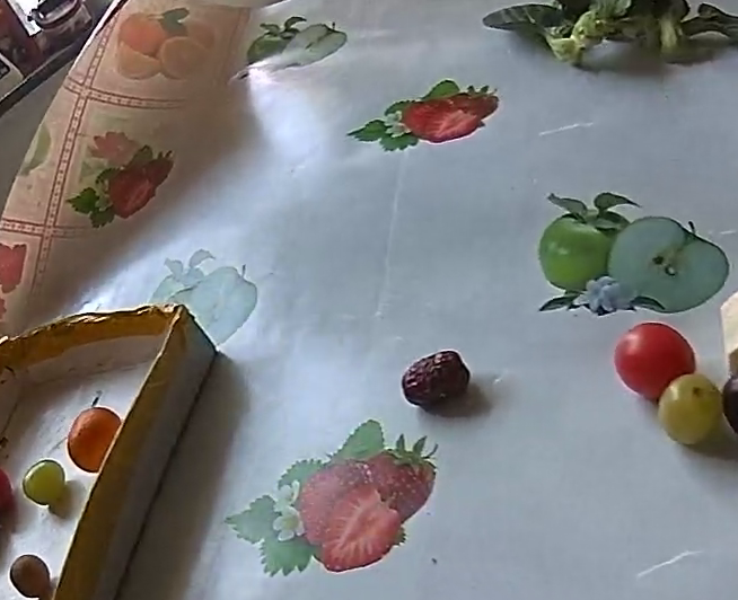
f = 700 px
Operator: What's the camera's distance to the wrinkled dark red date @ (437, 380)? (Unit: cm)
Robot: The wrinkled dark red date @ (437, 380) sits about 29.4 cm away.
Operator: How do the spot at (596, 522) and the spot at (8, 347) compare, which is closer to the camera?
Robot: The spot at (596, 522), by the look of it.
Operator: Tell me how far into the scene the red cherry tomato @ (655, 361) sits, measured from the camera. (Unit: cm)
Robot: Somewhere near 24.9 cm.
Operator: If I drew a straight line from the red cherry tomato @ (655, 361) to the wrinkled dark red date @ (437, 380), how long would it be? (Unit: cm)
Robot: approx 9.2 cm
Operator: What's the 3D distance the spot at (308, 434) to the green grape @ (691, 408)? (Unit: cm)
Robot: Somewhere around 17.3 cm.
